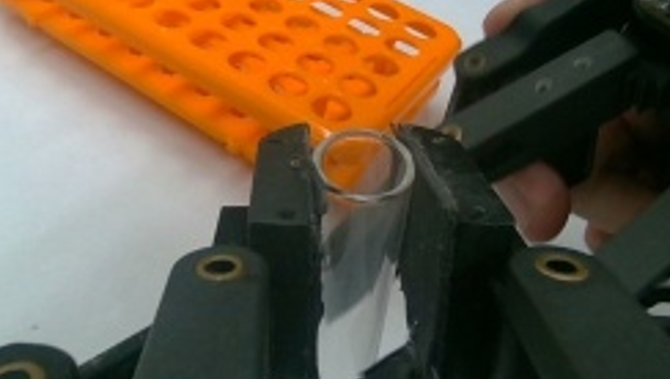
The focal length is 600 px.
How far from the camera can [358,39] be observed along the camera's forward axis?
290 mm

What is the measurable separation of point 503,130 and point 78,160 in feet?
0.666

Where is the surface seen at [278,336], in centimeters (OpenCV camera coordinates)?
(-0.8, 2.1, 8.5)

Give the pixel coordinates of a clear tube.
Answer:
(352, 262)

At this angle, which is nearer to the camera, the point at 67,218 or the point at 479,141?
the point at 479,141

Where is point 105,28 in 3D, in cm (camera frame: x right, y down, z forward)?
(-10.9, -7.7, 27.4)

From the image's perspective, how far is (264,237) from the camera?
8.0 cm

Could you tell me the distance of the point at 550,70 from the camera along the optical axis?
0.136 metres

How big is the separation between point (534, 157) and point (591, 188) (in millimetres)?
36

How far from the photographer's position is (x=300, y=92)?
259 millimetres

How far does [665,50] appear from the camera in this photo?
131 mm

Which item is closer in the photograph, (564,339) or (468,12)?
(564,339)

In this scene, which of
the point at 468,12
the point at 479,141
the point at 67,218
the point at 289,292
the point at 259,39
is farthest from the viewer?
the point at 468,12

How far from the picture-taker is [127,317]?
0.720 feet

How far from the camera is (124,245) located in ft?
0.787

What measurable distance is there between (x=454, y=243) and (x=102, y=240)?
0.194 m

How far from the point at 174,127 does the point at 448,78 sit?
0.173 m

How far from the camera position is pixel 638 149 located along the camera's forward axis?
16.7cm
